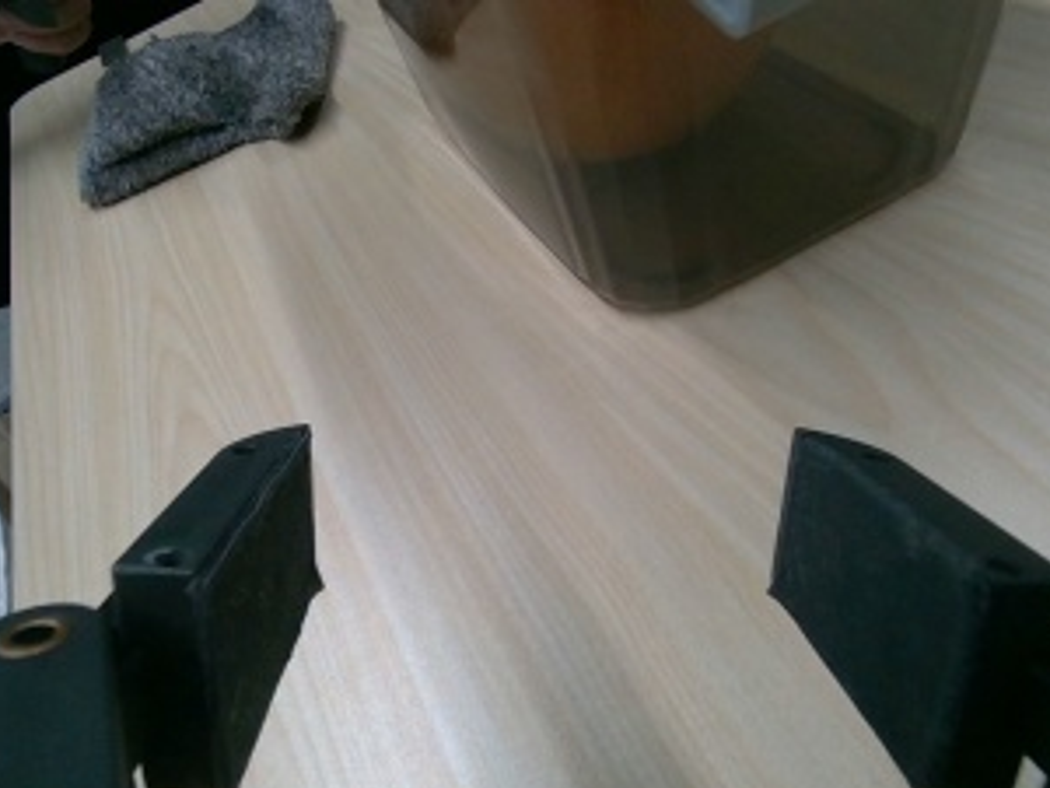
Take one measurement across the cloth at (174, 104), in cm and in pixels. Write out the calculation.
Actual size ≈ 13.0 cm
Endpoints: (90, 133), (329, 53)
Apparent size = √((329 - 90)² + (133 - 53)²) = 252 px
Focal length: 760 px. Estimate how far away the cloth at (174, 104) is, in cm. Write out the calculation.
Depth = focal length × actual size / apparent size = 760 × 13.0 / 252 = 39.2 cm
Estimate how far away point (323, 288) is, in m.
0.294
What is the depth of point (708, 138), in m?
0.186
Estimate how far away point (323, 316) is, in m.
0.282
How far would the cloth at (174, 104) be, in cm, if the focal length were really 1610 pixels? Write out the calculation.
Depth = focal length × actual size / apparent size = 1610 × 13.0 / 252 = 83.1 cm
